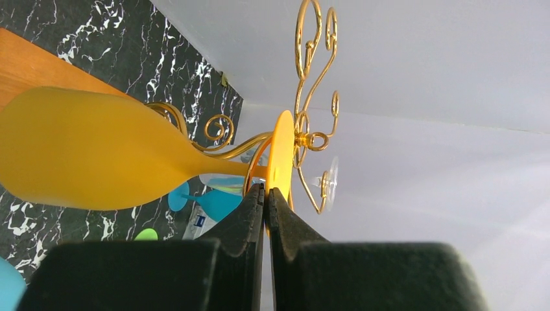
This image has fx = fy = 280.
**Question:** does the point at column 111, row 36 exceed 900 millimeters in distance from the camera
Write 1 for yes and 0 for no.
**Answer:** 0

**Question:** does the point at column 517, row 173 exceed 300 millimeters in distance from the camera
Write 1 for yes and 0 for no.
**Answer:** 1

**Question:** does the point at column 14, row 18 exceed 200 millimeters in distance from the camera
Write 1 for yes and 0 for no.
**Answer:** 1

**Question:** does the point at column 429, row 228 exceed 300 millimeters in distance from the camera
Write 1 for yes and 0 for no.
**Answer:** 1

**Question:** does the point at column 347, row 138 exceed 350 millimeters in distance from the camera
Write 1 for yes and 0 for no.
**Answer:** 1

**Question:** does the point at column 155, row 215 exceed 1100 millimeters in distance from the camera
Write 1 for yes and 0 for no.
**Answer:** 0

